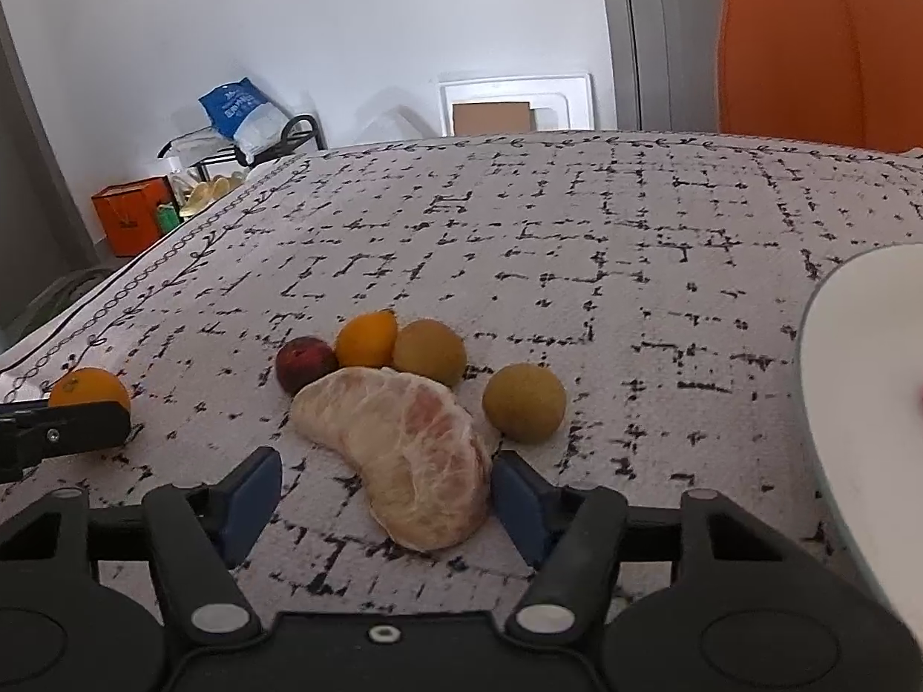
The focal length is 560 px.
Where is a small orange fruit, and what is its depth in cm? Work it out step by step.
Pixel: (366, 337)
Opposite edges: (336, 339), (395, 339)
Span in pixels = 395 - 336 = 59 px
Real span ≈ 2.4 cm
Depth = focal length * real span / span in pixels = 560 * 2.4 / 59 = 22.8 cm
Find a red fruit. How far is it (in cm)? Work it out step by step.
Pixel: (304, 357)
Opposite edges: (277, 376), (329, 346)
Span in pixels = sqrt((329 - 277)^2 + (376 - 346)^2) = 60 px
Real span ≈ 2.5 cm
Depth = focal length * real span / span in pixels = 560 * 2.5 / 60 = 23.3 cm
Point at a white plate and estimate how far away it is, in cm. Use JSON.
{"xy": [849, 364], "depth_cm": 13.4}
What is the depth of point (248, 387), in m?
0.238
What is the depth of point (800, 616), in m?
0.046
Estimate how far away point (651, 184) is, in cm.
30.9
